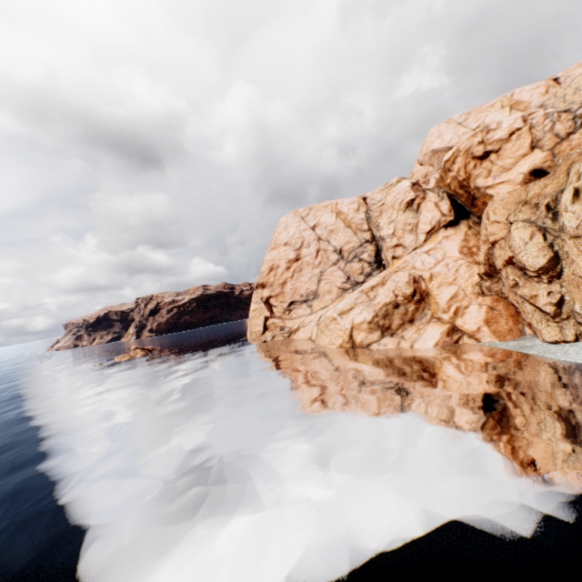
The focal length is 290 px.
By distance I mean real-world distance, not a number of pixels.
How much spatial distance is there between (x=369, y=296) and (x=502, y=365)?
1915cm

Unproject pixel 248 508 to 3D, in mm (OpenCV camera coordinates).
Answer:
(-1774, 9139, 12211)

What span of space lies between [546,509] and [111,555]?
15.7 m

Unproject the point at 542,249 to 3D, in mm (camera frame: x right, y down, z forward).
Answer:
(19765, -3253, 22875)

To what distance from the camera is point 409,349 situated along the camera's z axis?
31359mm

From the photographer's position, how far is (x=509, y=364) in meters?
22.6

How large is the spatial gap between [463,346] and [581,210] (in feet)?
47.3

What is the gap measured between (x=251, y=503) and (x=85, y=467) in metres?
12.7

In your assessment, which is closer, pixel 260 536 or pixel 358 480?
pixel 260 536

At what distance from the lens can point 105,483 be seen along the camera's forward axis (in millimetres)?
16047

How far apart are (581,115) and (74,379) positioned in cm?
7972

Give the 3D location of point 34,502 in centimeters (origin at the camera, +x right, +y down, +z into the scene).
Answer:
(-1365, 1123, 1546)

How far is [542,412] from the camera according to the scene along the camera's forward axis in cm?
1541

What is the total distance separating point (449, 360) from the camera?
25.7 meters

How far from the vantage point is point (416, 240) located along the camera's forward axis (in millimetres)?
44469

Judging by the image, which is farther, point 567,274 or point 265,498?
point 567,274

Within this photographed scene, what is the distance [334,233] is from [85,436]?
2130 inches

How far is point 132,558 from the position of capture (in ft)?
35.3

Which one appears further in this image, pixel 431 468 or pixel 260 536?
pixel 431 468

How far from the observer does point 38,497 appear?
51.9ft

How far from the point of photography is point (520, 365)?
2202 centimetres

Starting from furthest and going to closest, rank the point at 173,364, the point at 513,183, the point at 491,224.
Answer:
1. the point at 173,364
2. the point at 513,183
3. the point at 491,224

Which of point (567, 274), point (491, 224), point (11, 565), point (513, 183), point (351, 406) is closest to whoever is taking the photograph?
point (11, 565)
